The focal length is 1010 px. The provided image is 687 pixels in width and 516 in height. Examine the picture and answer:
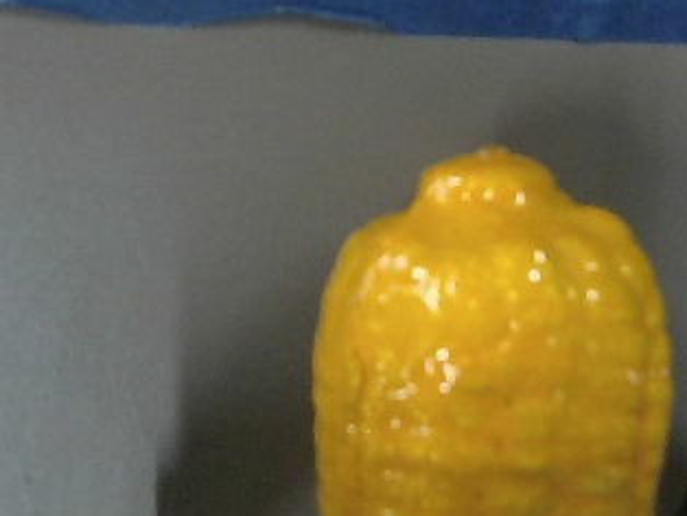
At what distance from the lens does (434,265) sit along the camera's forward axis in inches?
4.59

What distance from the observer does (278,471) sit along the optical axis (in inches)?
6.05

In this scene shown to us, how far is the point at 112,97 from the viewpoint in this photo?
14.6 centimetres

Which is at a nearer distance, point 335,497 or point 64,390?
point 335,497

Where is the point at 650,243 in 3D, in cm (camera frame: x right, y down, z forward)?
(4.5, -0.2, 14.7)

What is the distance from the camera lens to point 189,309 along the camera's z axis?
0.493 ft

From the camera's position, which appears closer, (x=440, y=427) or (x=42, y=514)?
(x=440, y=427)

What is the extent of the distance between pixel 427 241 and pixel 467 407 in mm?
19

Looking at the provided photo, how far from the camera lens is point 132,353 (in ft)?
0.50

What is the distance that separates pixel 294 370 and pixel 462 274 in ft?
0.14

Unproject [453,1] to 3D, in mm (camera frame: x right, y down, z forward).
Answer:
(16, -37, 142)

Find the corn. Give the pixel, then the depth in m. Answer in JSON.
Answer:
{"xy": [493, 427], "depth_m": 0.116}

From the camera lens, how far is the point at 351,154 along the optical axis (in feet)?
0.48

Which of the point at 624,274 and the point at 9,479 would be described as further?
the point at 9,479

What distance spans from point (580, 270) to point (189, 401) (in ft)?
0.21

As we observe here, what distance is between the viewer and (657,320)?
4.72 inches

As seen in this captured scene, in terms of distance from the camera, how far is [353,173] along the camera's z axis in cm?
14.6

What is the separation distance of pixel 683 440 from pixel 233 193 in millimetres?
76
